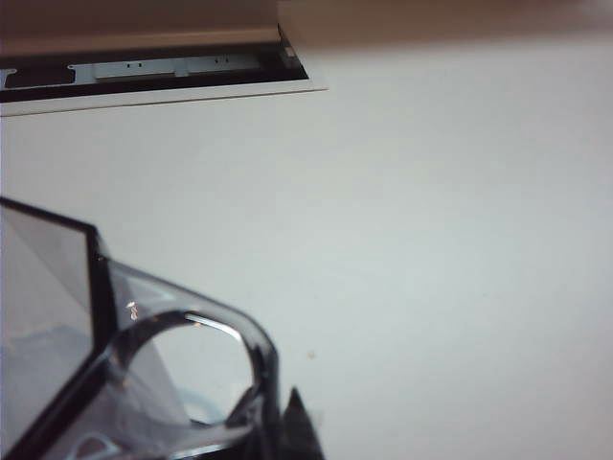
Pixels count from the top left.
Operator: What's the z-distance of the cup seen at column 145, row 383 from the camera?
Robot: 7.1 in
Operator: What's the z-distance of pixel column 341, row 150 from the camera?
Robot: 11.6 in
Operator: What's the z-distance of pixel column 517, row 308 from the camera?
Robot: 8.9 in
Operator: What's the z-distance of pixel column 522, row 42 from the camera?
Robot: 17.1 in
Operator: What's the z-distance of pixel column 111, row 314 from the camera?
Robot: 7.7 in
